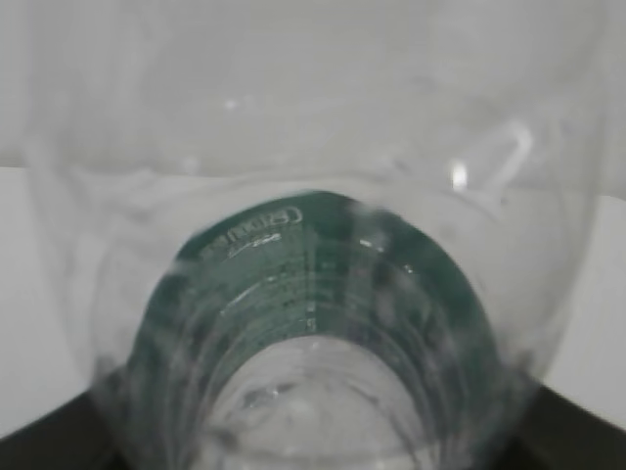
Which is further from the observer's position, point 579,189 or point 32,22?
point 579,189

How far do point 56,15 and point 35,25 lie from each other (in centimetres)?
2.1

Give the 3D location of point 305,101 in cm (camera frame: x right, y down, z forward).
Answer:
(-0.9, -10.2, 42.4)

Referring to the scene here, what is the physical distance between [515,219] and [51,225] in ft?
1.250

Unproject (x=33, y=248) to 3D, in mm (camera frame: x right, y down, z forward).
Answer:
(-208, 23, 357)

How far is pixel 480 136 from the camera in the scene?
446 mm

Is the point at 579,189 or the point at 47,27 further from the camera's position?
the point at 579,189

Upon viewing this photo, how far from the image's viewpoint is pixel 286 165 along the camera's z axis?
1.522ft

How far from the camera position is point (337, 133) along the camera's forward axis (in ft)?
1.459

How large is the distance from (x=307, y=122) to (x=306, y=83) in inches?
1.47

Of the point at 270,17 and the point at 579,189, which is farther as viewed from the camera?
the point at 579,189

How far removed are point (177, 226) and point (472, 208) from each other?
0.251 metres

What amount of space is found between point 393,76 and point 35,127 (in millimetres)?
325

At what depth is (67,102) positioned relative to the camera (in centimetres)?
42.5

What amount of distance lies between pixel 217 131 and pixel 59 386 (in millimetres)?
254

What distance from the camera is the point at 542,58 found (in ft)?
1.306

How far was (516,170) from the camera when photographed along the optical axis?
45.7 cm

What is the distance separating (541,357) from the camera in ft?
0.969

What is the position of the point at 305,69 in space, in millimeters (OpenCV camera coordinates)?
(-8, -124, 405)

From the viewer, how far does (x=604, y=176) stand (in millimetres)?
466

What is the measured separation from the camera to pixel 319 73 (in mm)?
407
